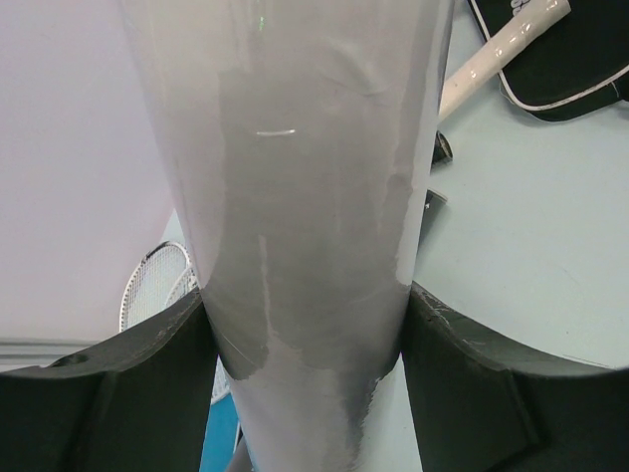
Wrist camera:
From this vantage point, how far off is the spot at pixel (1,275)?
60.1 centimeters
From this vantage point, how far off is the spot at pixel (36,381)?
4.6 centimeters
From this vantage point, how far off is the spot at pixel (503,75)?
33.4 centimeters
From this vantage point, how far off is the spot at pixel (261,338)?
10.2 centimeters
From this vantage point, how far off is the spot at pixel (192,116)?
7.3 centimeters
